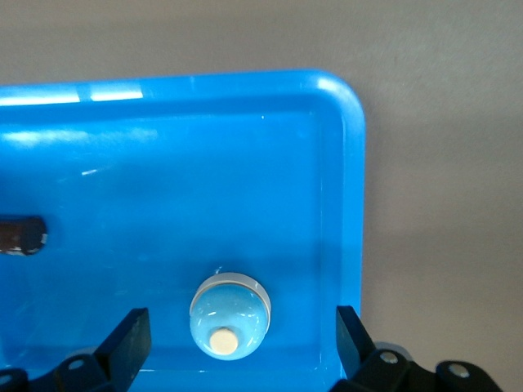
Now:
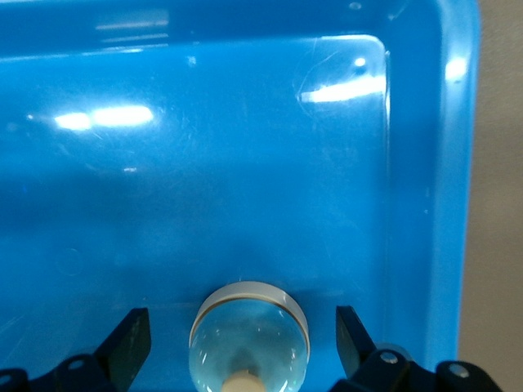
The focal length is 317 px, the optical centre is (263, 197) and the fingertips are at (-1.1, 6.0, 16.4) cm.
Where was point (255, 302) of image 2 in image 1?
[234, 286]
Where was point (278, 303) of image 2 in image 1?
[249, 287]
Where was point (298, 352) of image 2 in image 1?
[261, 320]
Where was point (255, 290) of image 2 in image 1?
[234, 278]
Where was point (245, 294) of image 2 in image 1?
[228, 281]
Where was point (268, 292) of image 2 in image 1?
[243, 280]
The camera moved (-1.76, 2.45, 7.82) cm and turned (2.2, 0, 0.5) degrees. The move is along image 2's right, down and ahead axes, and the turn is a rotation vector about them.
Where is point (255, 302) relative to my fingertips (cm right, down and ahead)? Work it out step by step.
Match in image 1: (234, 286)
Lens distortion: small, but the shift is too small to rely on once the turn is undone
Estimated depth ≈ 15.6 cm
Right of the camera = (x - centre x) × depth / focal length = (255 - 263) × 15.6 / 317 = -0.4 cm
Down from the camera = (y - centre y) × depth / focal length = (302 - 197) × 15.6 / 317 = 5.2 cm
From the fingertips = (right, down, depth) - fingertips = (-0.4, 5.2, 15.6) - (-1.1, 6.0, 16.4) = (0.7, -0.8, -0.8) cm
Would closing now pinch that exact spot? yes
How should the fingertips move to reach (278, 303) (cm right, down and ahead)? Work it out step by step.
Match in image 1: (249, 287)
Lens distortion: small
With the camera's turn undone = (249, 287) rotated by (-2.2, 0, -0.5) degrees = (250, 300)
Shift in x = 250 - 278 = -28 px
Pixels from centre = 250 - 263 = -13 px
Depth = (focal length × move right - pixels from centre × move ahead) / shift = (317 × (-1.76) - (-13) × 7.82) / (-28) = (-557.92 - (-101.66)) / (-28) = -456.26 / (-28) = 16.3 cm
Right of the camera = (x - centre x) × depth / focal length = (278 - 263) × 16.3 / 317 = 0.8 cm
Down from the camera = (y - centre y) × depth / focal length = (303 - 197) × 16.3 / 317 = 5.5 cm
From the fingertips = (right, down, depth) - fingertips = (0.8, 5.5, 16.3) - (-1.1, 6.0, 16.4) = (1.9, -0.5, -0.1) cm
Would closing now pinch that exact spot? yes
